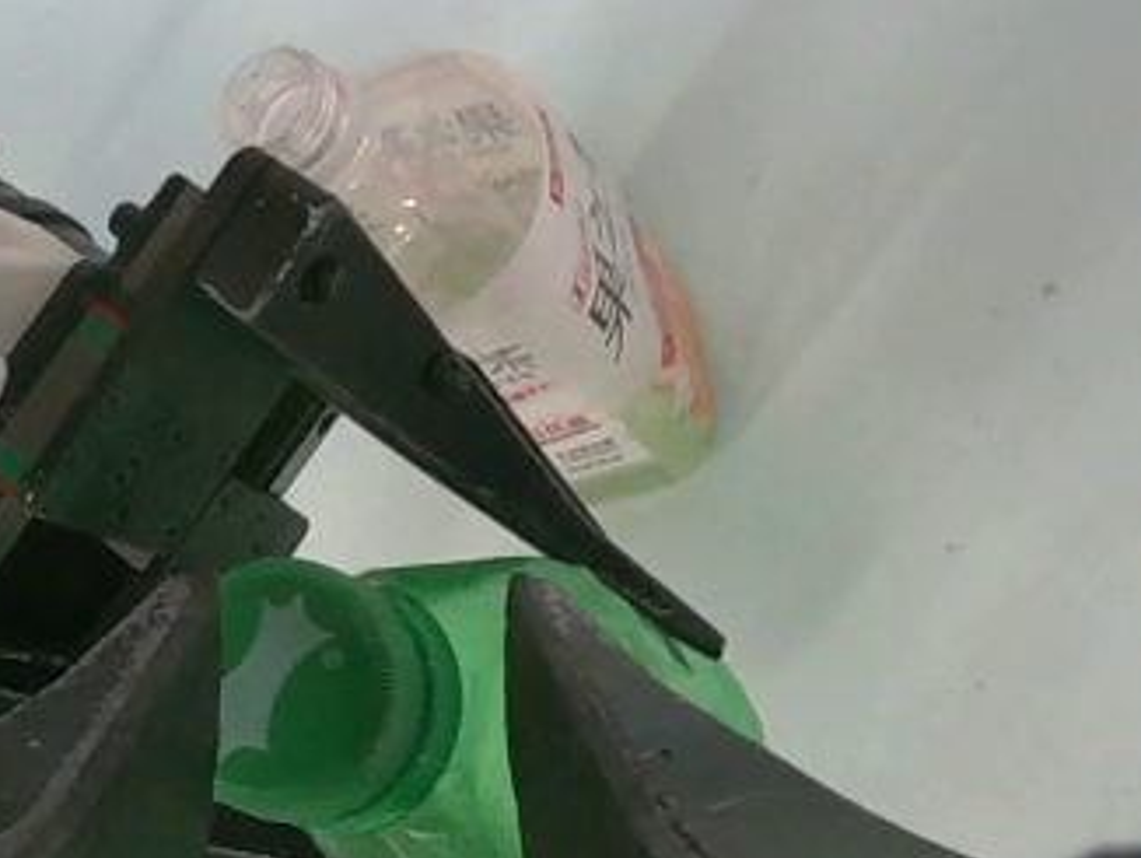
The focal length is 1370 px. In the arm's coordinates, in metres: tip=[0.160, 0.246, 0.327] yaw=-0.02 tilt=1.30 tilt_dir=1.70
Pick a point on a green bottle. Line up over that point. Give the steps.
Green bottle: pixel (365, 684)
Spot straight below the gripper: (402, 625)
Gap right in the image ~ -0.005 m
Gap up in the image ~ -0.006 m
Image right, in the arm's axes = (cos(yaw), sin(yaw)) = (cos(-0.02), sin(-0.02)) = (1.000, -0.020)
Image up, in the arm's axes = (-sin(yaw), cos(yaw)) = (0.020, 1.000)
Move = gap right * image right + gap up * image up = -0.005 * (1.000, -0.020) + (-0.006) * (0.020, 1.000) = (-0.005, -0.006) m
Target = tip + move = (0.160, 0.246) + (-0.005, -0.006) = (0.155, 0.240) m
Distance to move = sqrt((-0.005)**2 + (-0.006)**2) = 0.008 m
Lined up to begin with (within 0.02 m)? 0.008 < 0.02, so yes
